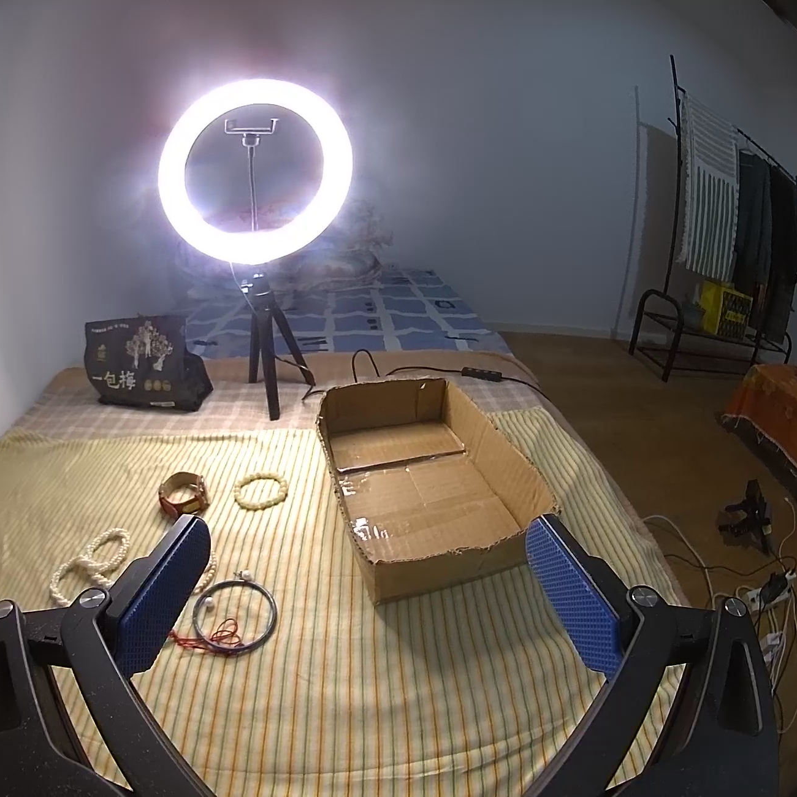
**Would you say the cardboard box is wider than 17 inches?**
no

**What is the depth value of the red-brown watch?**
15.3 inches

**Can you measure the cardboard box at (438,499) to the clothes rack at (670,358)?**
64.9 inches

